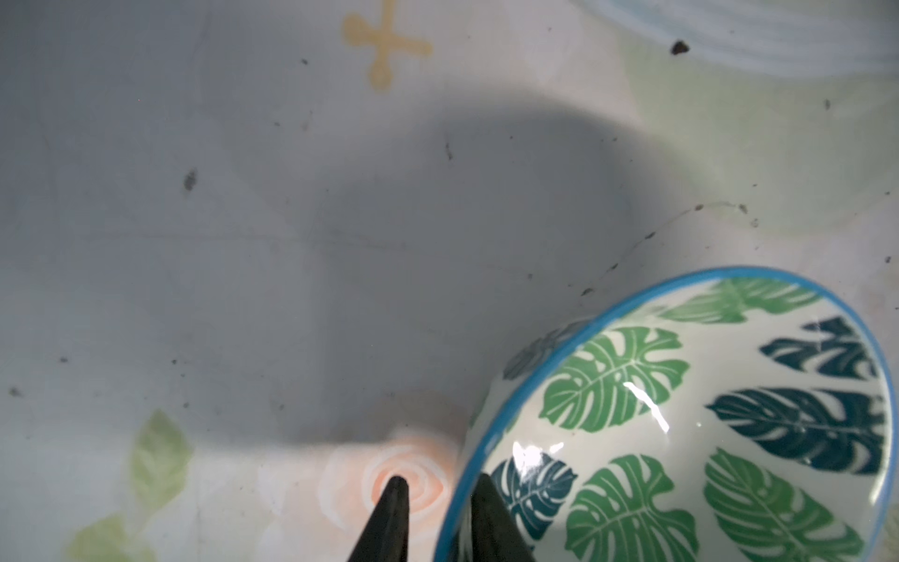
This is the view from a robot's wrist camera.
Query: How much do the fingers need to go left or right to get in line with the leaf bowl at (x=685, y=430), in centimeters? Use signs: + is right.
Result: +10.0
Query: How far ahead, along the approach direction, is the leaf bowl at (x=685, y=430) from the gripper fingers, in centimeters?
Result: 2.9
